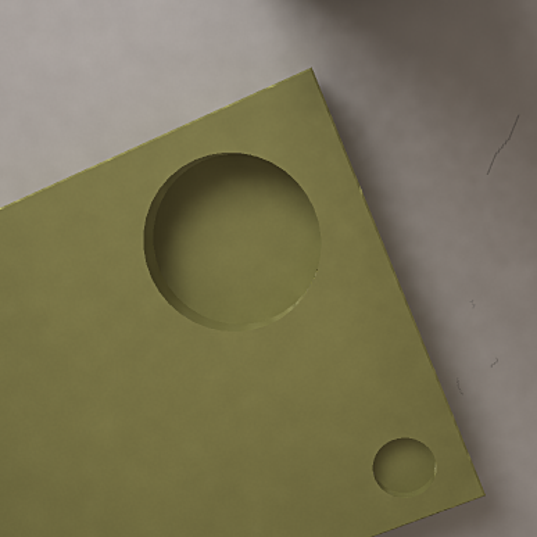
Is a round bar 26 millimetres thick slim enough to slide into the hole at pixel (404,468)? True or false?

False

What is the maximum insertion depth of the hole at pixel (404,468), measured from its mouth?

About 3 millimetres

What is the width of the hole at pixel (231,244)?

About 42 millimetres

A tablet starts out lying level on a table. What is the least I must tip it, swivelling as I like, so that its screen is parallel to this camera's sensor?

About 9 deg

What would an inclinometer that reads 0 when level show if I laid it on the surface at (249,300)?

About 0 deg

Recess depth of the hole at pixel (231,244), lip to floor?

About 9 millimetres

